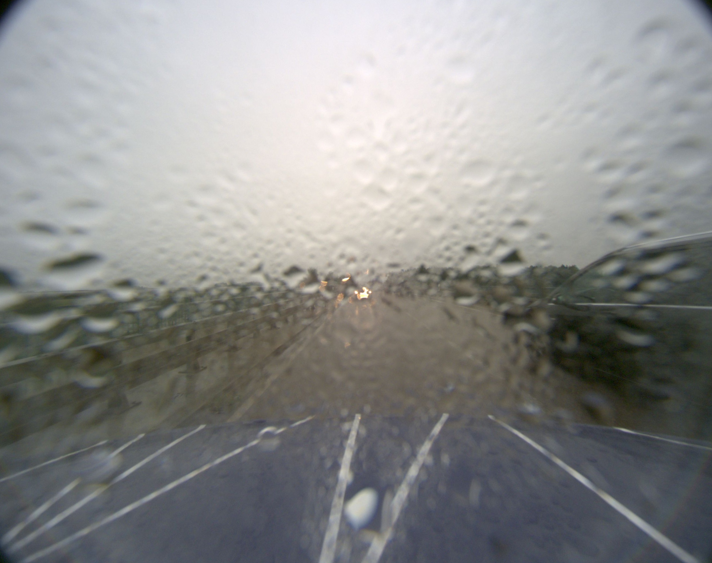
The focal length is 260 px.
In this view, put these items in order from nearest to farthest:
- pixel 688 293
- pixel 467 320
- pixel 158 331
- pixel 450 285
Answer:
pixel 688 293, pixel 158 331, pixel 467 320, pixel 450 285

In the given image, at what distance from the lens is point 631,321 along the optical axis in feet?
9.50

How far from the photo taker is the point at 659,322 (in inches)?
99.5

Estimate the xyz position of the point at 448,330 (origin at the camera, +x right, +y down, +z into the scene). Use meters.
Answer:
(2.94, 1.54, 8.15)

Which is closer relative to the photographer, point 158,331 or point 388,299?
point 158,331

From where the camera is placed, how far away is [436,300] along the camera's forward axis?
1938cm

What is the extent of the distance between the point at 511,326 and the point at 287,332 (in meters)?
7.39

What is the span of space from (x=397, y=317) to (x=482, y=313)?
12.7ft

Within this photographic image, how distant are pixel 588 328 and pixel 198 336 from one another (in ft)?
19.5

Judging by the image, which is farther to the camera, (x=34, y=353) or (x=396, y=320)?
(x=396, y=320)

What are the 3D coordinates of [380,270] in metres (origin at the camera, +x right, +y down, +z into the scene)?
(6.19, -2.68, 65.10)

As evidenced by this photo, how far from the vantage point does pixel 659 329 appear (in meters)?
2.49

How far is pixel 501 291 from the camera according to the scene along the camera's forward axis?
42.4 ft

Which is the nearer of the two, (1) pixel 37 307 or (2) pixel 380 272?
(1) pixel 37 307

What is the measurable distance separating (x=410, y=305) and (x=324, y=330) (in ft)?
28.2

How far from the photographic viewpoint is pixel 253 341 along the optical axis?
7.01 m

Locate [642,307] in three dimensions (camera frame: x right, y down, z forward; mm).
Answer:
(3098, 276, 2758)

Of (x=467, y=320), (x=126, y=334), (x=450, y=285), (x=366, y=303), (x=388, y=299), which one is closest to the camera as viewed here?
(x=126, y=334)

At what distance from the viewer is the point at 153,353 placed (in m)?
3.58

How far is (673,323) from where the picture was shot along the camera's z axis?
2506mm

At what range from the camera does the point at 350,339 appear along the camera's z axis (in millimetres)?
7413

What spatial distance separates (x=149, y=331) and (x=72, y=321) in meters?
1.84

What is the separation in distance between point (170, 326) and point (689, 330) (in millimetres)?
9790
